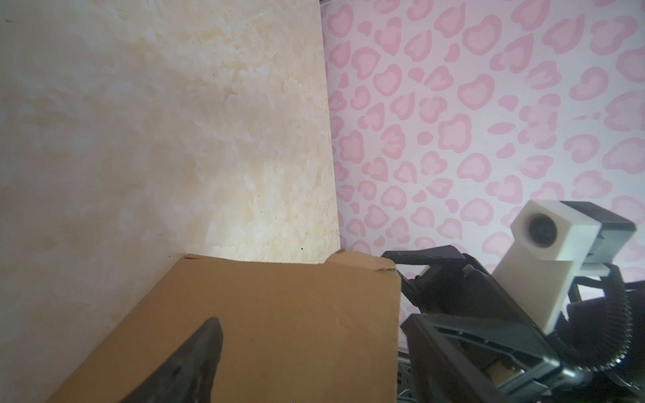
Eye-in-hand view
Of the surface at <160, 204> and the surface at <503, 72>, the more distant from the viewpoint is the surface at <503, 72>.
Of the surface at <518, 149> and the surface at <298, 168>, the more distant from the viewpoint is the surface at <518, 149>.
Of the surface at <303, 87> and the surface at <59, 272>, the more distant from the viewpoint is the surface at <303, 87>.
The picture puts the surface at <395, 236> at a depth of 69.1 cm.
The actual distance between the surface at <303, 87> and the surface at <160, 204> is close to 36.9 cm.
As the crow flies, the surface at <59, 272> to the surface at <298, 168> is 34.5 cm.
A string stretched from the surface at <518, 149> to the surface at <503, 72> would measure 17.0 cm.
